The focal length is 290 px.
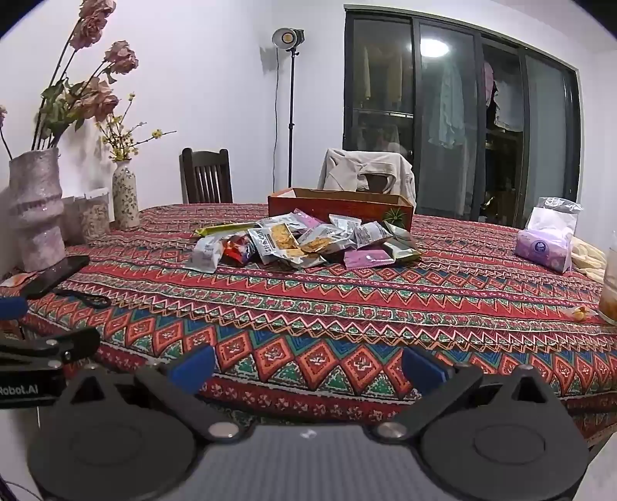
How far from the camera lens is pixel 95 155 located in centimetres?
59.0

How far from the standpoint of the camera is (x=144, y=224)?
26.05 inches

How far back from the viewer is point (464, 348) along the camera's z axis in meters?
0.235

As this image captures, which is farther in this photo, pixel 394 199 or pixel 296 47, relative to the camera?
pixel 296 47

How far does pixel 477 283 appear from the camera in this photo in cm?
37.5

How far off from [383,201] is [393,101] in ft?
5.825

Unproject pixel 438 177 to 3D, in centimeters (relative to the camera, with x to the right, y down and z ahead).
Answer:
(116.0, -90.9, 228.8)

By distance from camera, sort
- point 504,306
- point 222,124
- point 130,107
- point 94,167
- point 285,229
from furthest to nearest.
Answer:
point 222,124 → point 130,107 → point 94,167 → point 285,229 → point 504,306

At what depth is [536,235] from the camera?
0.479m

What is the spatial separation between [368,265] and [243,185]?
4.697 ft

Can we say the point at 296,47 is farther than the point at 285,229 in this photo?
Yes

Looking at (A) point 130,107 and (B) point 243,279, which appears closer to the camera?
(B) point 243,279

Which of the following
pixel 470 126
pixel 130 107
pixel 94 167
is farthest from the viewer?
pixel 470 126

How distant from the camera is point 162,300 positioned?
0.308 metres

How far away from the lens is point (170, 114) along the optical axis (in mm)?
896

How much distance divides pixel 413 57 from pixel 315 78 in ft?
2.817

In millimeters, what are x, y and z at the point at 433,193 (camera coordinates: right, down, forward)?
(1112, -768, 2331)

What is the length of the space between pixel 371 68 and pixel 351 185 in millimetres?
1321

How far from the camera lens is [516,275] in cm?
40.9

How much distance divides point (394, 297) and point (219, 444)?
0.304 meters

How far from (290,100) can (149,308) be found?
79.30 inches

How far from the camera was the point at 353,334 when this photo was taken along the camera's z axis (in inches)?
10.29

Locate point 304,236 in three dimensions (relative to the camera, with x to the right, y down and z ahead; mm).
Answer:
(-9, -75, 504)
